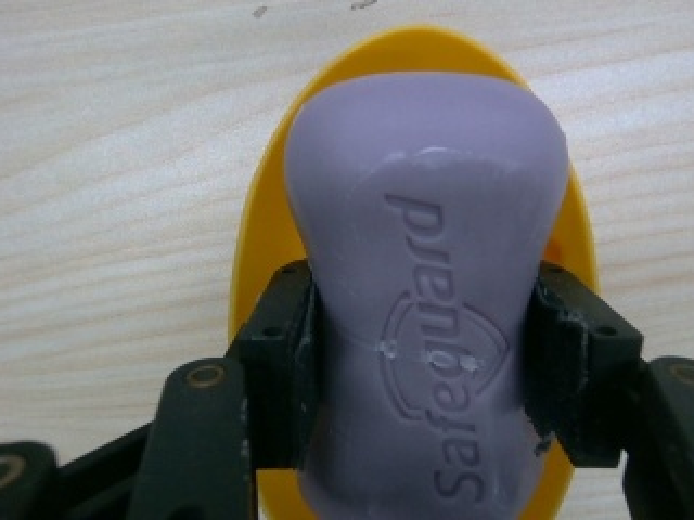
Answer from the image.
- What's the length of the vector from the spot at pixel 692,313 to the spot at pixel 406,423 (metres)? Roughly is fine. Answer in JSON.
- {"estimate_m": 0.13}
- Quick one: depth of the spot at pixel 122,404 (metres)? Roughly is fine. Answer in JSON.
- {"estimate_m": 0.16}
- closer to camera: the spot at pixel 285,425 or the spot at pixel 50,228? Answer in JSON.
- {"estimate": "spot at pixel 285,425"}
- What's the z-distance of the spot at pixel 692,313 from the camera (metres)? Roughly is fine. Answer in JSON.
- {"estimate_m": 0.15}
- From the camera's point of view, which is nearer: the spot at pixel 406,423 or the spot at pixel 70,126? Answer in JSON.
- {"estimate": "spot at pixel 406,423"}
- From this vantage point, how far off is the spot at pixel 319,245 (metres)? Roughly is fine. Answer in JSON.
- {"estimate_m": 0.07}
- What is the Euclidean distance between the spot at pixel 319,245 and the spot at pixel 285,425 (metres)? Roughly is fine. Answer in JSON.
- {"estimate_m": 0.03}
